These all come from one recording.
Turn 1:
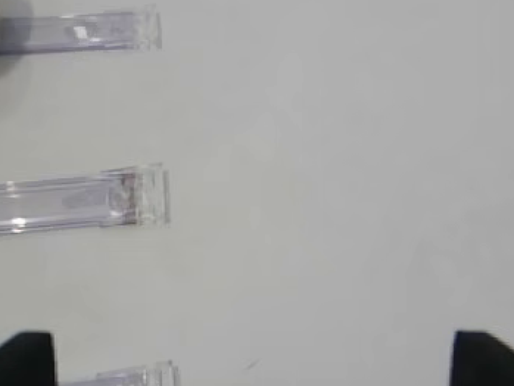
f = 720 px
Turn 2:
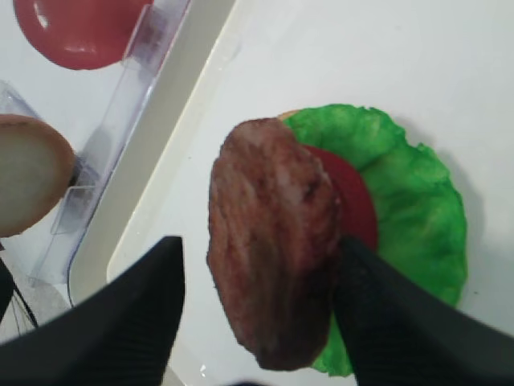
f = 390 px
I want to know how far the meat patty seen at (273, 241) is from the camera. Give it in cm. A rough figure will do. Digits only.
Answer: 11
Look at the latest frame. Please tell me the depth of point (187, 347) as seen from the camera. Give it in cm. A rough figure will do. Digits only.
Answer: 25
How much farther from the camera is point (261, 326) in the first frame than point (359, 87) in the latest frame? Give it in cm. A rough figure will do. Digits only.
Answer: 16
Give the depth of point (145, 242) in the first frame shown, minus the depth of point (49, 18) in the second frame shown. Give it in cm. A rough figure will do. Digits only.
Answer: 17
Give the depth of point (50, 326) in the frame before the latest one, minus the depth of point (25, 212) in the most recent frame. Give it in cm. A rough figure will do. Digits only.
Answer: 7
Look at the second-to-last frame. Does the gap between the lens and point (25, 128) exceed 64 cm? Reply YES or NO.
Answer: NO
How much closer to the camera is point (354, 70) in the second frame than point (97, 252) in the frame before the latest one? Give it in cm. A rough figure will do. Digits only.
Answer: 19
